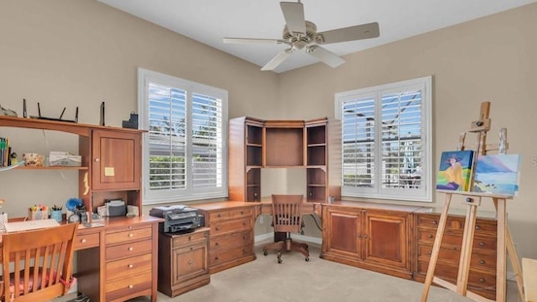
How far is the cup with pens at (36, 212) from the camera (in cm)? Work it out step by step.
Opposite edges: (27, 212), (48, 212)
Physical span ~ 19.5 cm
Span in the image = 48 - 27 = 21 px
Focal length ~ 290 px
Depth = focal length * physical span / span in the image = 290 * 19.5 / 21 = 269.3 cm
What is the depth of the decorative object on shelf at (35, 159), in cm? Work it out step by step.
Opposite edges: (23, 159), (44, 159)
Physical span ~ 19.9 cm
Span in the image = 44 - 23 = 21 px
Depth = focal length * physical span / span in the image = 290 * 19.9 / 21 = 274.8 cm
